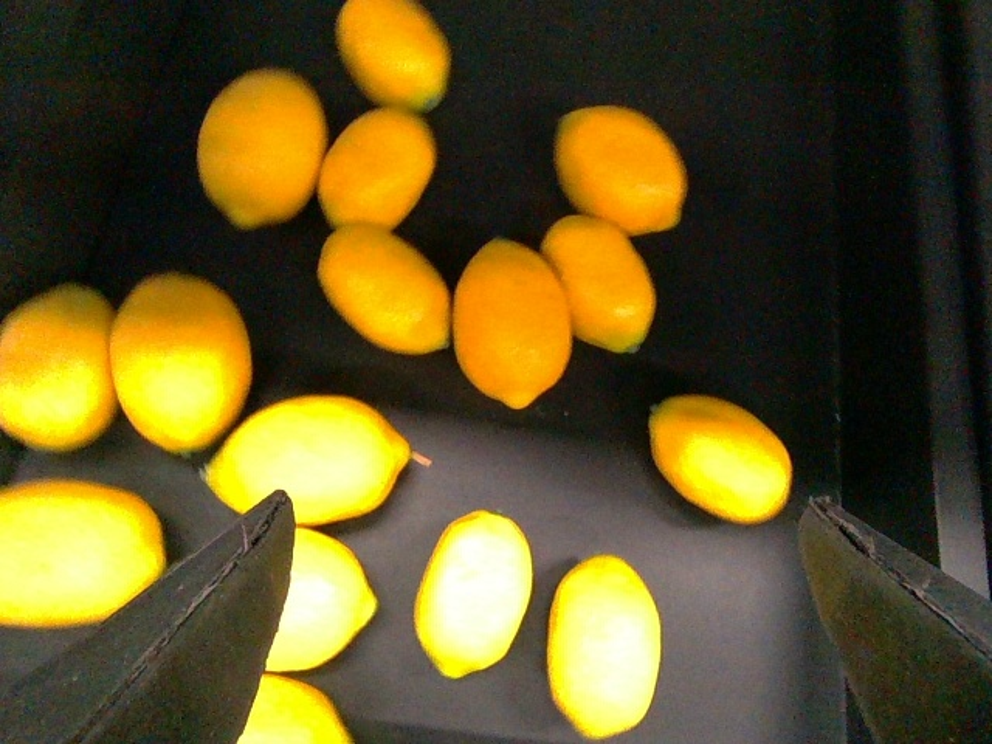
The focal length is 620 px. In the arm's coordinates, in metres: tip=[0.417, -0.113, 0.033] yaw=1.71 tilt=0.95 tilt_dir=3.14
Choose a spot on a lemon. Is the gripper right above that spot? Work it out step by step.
Lemon: at (473, 592)
Going straight down, the gripper lands at: (427, 598)
Error right in the picture: about 0.020 m
Error up in the picture: about 0.002 m
Picture right, in the arm's axes = (cos(yaw), sin(yaw)) = (cos(1.71), sin(1.71)) = (-0.139, 0.990)
Picture up, in the arm's axes = (-sin(yaw), cos(yaw)) = (-0.990, -0.139)
Move = error right * picture right + error up * picture up = 0.020 * (-0.139, 0.990) + 0.002 * (-0.990, -0.139) = (-0.005, 0.020) m
New position = tip + move = (0.417, -0.113) + (-0.005, 0.020) = (0.412, -0.093) m
Length of the move = sqrt((-0.005)^2 + 0.020^2) = 0.021 m
Lined up (within 0.02 m)? 0.021 >= 0.02, so no
